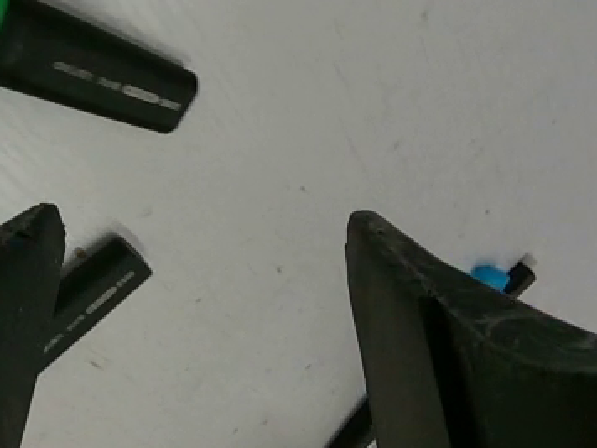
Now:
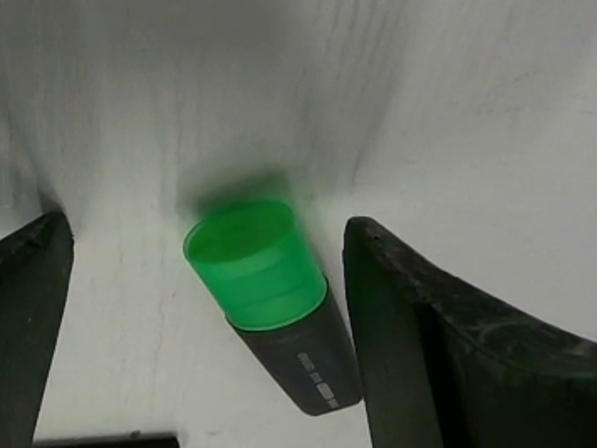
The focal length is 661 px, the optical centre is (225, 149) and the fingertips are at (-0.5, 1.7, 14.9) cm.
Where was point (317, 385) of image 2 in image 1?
[121, 90]
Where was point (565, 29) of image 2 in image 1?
out of view
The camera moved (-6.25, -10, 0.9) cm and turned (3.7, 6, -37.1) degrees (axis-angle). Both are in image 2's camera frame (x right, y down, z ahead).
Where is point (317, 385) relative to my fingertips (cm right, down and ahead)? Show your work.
In image 1: (121, 90)
Lens distortion: small
With the camera's turn undone = (121, 90) rotated by (-3.7, -6, 37.1) degrees = (99, 56)
Shift in y = 56 - 385 = -329 px
Pixels from centre = 56 - 149 = -93 px
Depth = (focal length * move down - pixels from centre * move ahead) / shift = (661 * (-10) - (-93) * 0.9) / (-329) = (-6610 - (-83.7)) / (-329) = -6526.3 / (-329) = 19.8 cm
Right of the camera = (x - centre x) * depth / focal length = (317 - 225) * 19.8 / 661 = 2.8 cm
Down from the camera = (y - centre y) * depth / focal length = (385 - 149) * 19.8 / 661 = 7.1 cm
Offset = (right, down, depth) - fingertips = (2.8, 7.1, 19.8) - (-0.5, 1.7, 14.9) = (3.3, 5.4, 4.9) cm
If I closed now, would that point be between the fingertips? no
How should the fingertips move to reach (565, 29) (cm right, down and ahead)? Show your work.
In image 1: out of view, so can't triangulate
Depth ~ 13.0 cm
Right of the camera = (x - centre x) * depth / focal length = (565 - 225) * 13.0 / 661 = 6.7 cm
Down from the camera = (y - centre y) * depth / focal length = (29 - 149) * 13.0 / 661 = -2.4 cm
Offset = (right, down, depth) - fingertips = (6.7, -2.4, 13.0) - (-0.5, 1.7, 14.9) = (7.2, -4.1, -1.9) cm
If I closed now, would that point be between the fingertips? no
